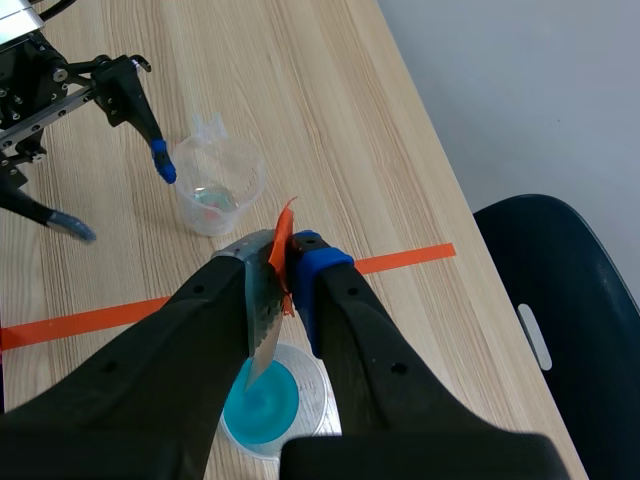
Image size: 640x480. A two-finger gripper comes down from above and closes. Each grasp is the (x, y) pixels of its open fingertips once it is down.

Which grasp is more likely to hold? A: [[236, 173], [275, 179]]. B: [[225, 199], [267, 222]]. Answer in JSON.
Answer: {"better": "A", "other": "blocked"}

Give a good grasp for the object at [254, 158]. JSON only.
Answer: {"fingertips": [[245, 174], [267, 178]]}

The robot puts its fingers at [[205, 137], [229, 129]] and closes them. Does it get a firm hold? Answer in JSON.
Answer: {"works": true}

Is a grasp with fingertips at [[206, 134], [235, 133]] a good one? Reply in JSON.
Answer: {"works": true}

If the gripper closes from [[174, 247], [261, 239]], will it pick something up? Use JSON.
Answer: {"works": false, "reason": "misses"}

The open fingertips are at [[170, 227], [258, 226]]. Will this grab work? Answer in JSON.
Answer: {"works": false, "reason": "slips"}

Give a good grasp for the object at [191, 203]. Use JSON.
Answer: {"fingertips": [[170, 214], [257, 216]]}

